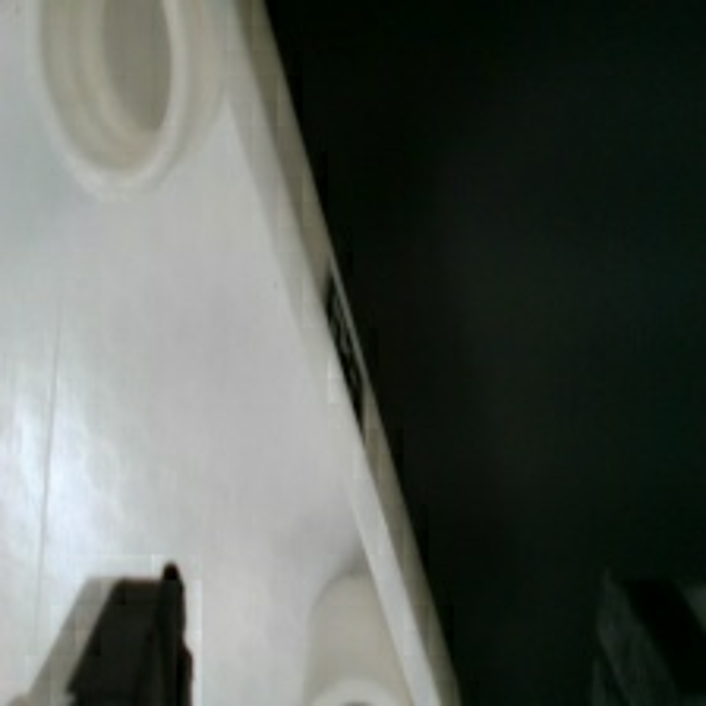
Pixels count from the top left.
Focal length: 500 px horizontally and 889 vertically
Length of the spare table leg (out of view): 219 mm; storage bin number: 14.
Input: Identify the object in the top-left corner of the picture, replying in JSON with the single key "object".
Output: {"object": "round white ring-shaped socket"}
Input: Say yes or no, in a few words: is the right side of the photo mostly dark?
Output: Yes, it's mostly dark.
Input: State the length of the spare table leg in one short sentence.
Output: The spare table leg is 219 mm long.
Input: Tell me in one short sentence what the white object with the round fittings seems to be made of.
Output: It seems to be made of smooth white plastic.
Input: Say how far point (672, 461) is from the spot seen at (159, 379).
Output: About 0.151 meters.
